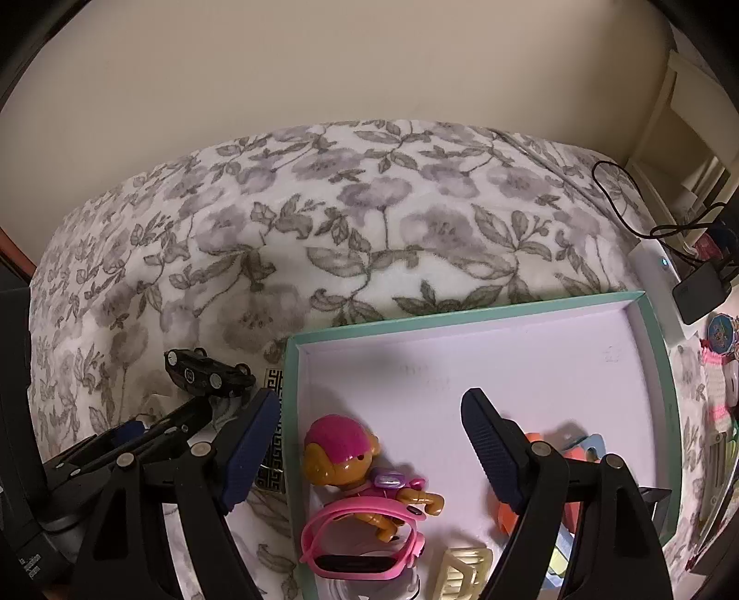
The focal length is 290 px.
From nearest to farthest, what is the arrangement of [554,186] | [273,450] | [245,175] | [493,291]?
[273,450] < [493,291] < [554,186] < [245,175]

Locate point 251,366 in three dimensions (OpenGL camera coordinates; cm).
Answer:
(-8.4, -3.5, -19.0)

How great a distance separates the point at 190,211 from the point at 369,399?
0.292 meters

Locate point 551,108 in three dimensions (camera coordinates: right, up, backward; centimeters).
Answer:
(27.7, 31.6, -27.1)

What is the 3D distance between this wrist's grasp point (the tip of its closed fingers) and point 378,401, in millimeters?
47

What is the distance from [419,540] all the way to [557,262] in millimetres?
233

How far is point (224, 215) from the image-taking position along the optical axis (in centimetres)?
25.8

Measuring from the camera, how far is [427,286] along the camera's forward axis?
201mm

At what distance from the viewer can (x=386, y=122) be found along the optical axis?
0.308m

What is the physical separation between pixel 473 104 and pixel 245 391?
1.435 feet

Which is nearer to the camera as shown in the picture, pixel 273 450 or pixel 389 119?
pixel 273 450

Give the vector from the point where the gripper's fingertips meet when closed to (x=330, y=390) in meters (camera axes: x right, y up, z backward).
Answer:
(-0.025, -0.011, -0.049)

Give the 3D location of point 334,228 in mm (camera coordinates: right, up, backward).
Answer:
(-29, 76, -233)

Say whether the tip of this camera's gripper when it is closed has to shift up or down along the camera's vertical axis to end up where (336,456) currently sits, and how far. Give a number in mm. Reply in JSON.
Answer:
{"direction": "down", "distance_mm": 32}

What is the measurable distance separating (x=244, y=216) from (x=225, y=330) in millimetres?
122

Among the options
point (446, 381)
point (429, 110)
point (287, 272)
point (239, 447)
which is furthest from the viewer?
point (429, 110)

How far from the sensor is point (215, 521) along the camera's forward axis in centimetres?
4.5

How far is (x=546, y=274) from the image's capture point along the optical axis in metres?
0.200

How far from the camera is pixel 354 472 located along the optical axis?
0.422 feet

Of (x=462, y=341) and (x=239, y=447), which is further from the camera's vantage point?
(x=462, y=341)

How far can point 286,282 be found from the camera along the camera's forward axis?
8.50 inches

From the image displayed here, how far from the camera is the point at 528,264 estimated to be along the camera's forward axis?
204 millimetres

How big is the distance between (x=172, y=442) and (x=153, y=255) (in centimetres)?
26.0

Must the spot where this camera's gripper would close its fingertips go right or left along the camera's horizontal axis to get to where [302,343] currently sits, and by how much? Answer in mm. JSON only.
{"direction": "left", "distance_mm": 42}

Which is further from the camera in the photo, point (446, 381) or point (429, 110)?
point (429, 110)

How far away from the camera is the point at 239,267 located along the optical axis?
225 mm

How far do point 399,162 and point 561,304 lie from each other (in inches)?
8.37
